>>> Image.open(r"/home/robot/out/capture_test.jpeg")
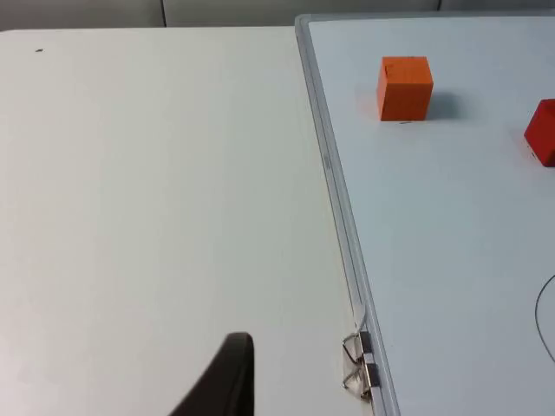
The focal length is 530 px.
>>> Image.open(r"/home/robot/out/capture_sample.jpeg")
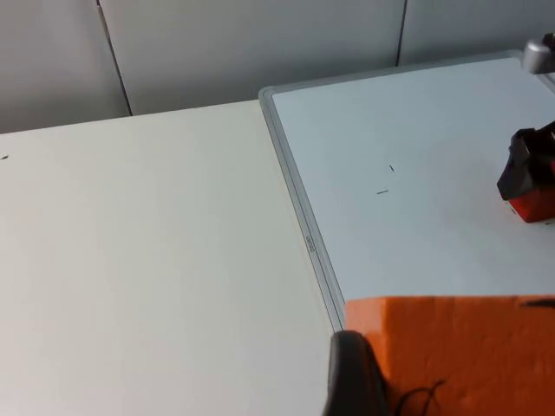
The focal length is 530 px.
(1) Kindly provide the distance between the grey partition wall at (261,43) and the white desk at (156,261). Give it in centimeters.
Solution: about 35.5 centimetres
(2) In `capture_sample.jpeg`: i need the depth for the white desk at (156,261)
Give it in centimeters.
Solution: about 54.2 centimetres
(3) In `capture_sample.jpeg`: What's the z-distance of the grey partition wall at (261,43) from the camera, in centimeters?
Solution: about 73.2 centimetres
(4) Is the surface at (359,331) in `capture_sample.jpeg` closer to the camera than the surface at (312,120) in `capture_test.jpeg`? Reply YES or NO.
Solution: YES
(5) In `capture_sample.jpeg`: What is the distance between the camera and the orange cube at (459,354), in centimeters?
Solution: about 10.4 centimetres
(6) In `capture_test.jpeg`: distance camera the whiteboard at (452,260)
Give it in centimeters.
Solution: about 47.1 centimetres
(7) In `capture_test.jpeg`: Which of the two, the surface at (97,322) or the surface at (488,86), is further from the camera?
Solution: the surface at (488,86)
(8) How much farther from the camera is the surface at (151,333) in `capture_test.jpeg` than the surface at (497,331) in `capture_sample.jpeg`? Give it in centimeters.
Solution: 31.8 centimetres
